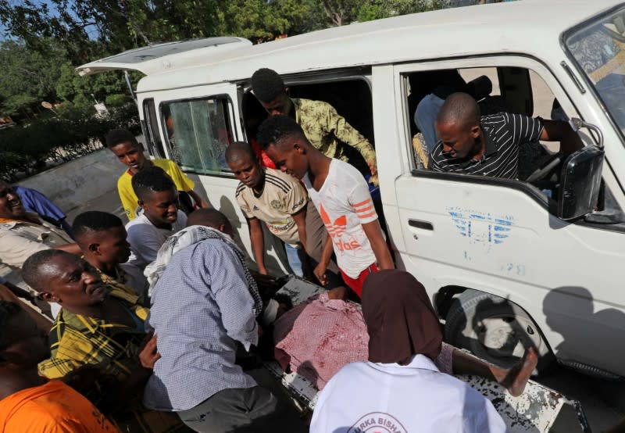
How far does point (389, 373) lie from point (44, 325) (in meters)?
3.31

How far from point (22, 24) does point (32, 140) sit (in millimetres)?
2621

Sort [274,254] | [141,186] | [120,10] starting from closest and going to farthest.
[141,186], [274,254], [120,10]

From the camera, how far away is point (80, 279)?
83.2 inches

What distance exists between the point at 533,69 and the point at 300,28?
1599 inches

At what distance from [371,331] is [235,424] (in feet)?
3.31

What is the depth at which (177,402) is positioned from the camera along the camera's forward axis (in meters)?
1.89

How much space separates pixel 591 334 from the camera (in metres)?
1.97

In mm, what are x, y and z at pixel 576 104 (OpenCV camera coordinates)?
(1172, -498, 1727)

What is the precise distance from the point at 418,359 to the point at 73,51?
1244 centimetres

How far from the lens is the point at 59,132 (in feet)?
30.6

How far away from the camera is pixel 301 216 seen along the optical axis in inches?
117

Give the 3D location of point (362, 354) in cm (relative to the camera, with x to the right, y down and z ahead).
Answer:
(26, 72, 203)

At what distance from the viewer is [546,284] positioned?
1991 mm

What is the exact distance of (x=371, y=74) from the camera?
89.2 inches

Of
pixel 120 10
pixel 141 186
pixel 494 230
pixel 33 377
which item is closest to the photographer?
pixel 33 377

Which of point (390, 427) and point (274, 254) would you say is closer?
point (390, 427)

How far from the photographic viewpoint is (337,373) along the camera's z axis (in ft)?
4.49

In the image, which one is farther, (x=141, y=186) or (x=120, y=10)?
(x=120, y=10)

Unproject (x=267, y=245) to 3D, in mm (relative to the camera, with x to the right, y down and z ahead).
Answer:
(-426, 271, 3688)

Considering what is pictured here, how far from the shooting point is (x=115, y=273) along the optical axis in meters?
2.65

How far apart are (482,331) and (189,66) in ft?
10.9

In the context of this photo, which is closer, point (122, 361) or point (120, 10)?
point (122, 361)
